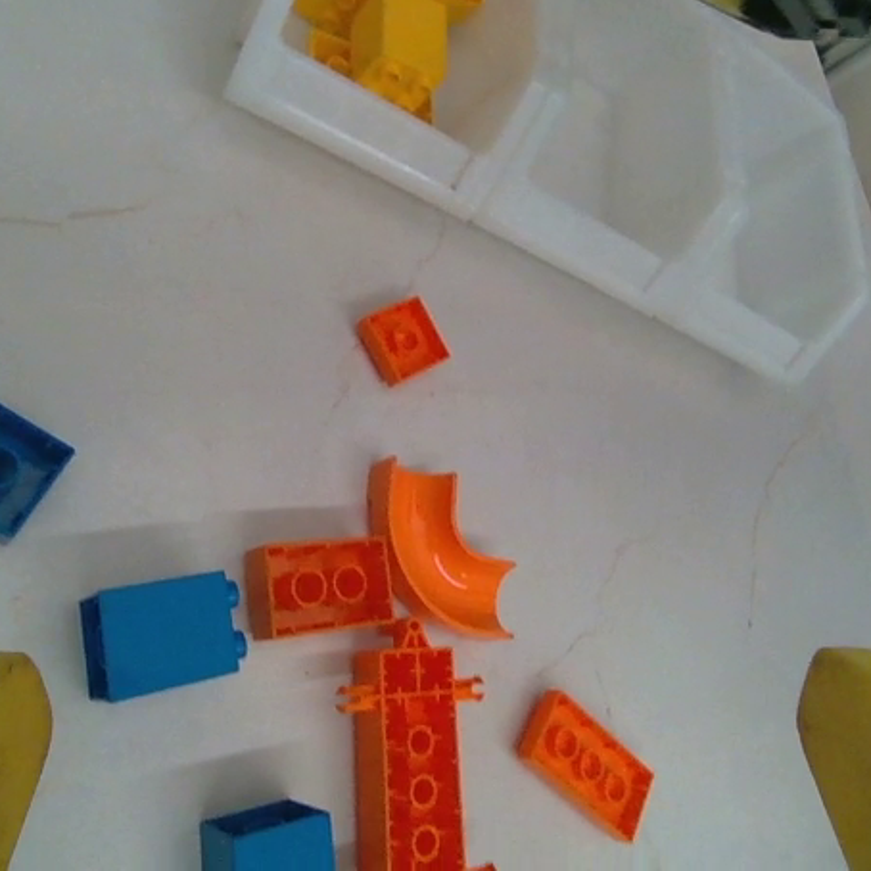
[request] teleop here, will the blue brick seen at (164, 635) fit between the pads at 5 cm open? Return a boolean.
[reply] true
[request] What is the real-world size of the blue brick seen at (164, 635) at its longest? Tell me briefly.
[reply] Around 4.4 cm long.
